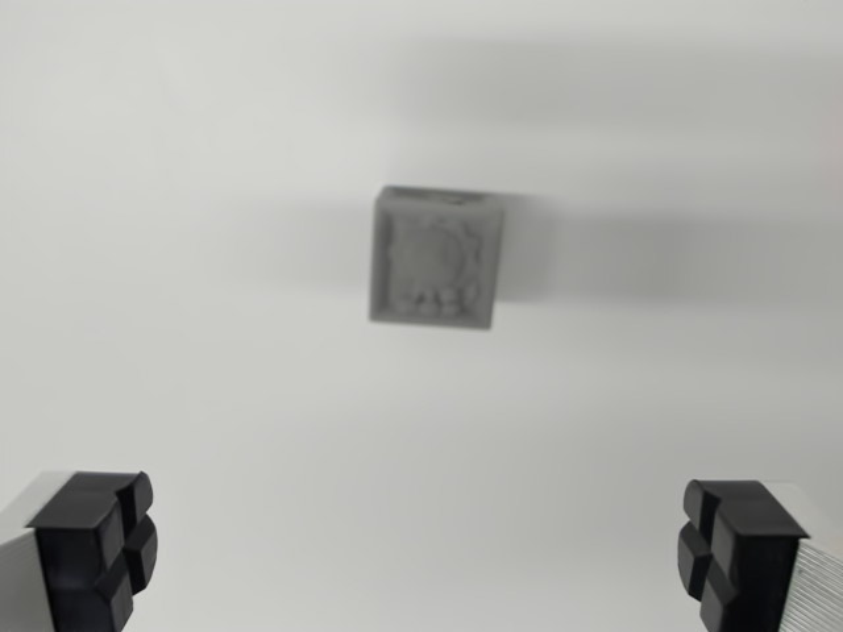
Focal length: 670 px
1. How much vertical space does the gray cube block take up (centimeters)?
5.4 cm
